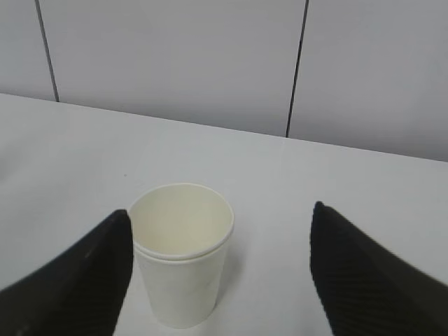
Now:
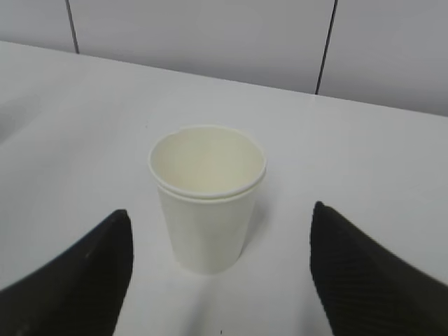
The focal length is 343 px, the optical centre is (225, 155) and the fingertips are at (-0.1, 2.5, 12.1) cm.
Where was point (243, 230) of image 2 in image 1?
[216, 283]
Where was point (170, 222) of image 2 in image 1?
[149, 282]
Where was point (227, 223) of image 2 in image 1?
[201, 279]
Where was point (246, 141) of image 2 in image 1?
[217, 199]
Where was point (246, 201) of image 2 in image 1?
[217, 257]
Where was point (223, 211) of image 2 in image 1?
[197, 269]
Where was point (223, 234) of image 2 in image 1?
[198, 290]
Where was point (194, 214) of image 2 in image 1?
[170, 274]
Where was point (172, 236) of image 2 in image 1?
[151, 293]
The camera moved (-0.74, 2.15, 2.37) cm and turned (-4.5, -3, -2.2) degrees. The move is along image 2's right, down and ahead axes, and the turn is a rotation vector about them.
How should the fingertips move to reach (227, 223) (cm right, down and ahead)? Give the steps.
Same point in image 1: (201, 279)
Lens distortion: small
With the camera's turn undone = (201, 279) rotated by (4.5, 3, 2.2) degrees = (215, 248)
Disparity in y = 248 - 223 = 25 px
Pixels from centre = 248 - 155 = 93 px
Depth = (focal length × move down - pixels from centre × move ahead) / disparity = (343 × 2.15 - 93 × 2.37) / 25 = (737.45 - 220.41) / 25 = 517.04 / 25 = 20.7 cm
Right of the camera = (x - centre x) × depth / focal length = (227 - 225) × 20.7 / 343 = 0.1 cm
Down from the camera = (y - centre y) × depth / focal length = (223 - 155) × 20.7 / 343 = 4.1 cm
Offset = (right, down, depth) - fingertips = (0.1, 4.1, 20.7) - (-0.1, 2.5, 12.1) = (0.2, 1.6, 8.6) cm
Between the fingers? no
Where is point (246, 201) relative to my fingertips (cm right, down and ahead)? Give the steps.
Same point in image 1: (217, 257)
Lens distortion: small
With the camera's turn undone = (217, 257) rotated by (4.5, 3, 2.2) degrees = (232, 228)
Disparity in y = 228 - 201 = 27 px
Pixels from centre = 228 - 155 = 73 px
Depth = (focal length × move down - pixels from centre × move ahead) / disparity = (343 × 2.15 - 73 × 2.37) / 27 = (737.45 - 173.01) / 27 = 564.44 / 27 = 20.9 cm
Right of the camera = (x - centre x) × depth / focal length = (246 - 225) × 20.9 / 343 = 1.3 cm
Down from the camera = (y - centre y) × depth / focal length = (201 - 155) × 20.9 / 343 = 2.8 cm
Offset = (right, down, depth) - fingertips = (1.3, 2.8, 20.9) - (-0.1, 2.5, 12.1) = (1.4, 0.3, 8.8) cm
Between the fingers? no
